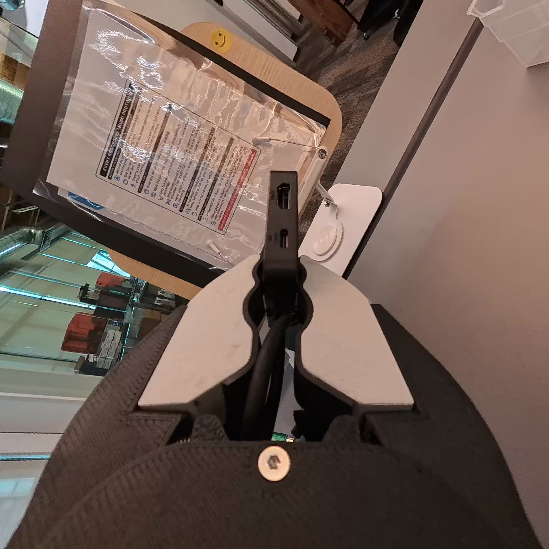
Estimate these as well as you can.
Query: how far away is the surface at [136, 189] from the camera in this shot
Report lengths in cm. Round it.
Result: Relative to the camera, the surface at [136, 189] sits at a depth of 36 cm.
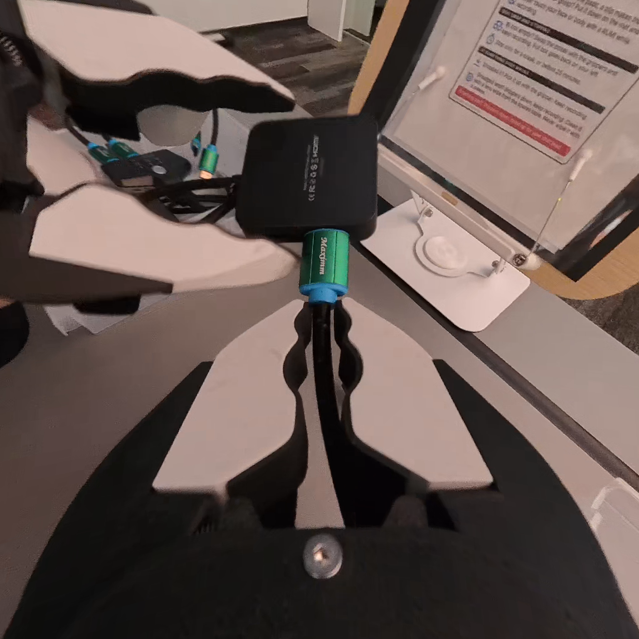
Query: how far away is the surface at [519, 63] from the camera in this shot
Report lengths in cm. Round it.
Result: Relative to the camera, the surface at [519, 63] sits at a depth of 28 cm.
